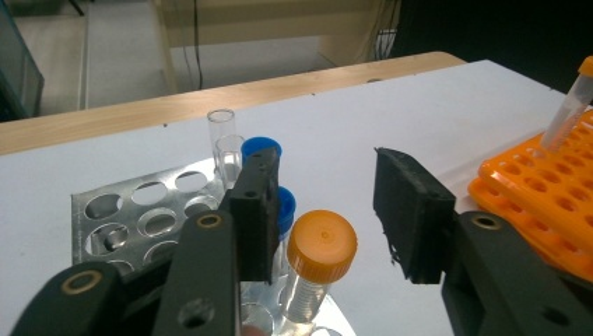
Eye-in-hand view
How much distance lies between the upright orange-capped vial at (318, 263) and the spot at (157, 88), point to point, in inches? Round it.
approx. 77 in

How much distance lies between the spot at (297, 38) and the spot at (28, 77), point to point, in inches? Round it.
approx. 70 in

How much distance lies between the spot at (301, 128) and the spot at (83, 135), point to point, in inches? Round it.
approx. 10 in

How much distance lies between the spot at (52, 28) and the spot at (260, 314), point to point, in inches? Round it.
approx. 127 in

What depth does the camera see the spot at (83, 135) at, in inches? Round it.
approx. 14 in

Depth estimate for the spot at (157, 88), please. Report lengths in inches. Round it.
approx. 71 in

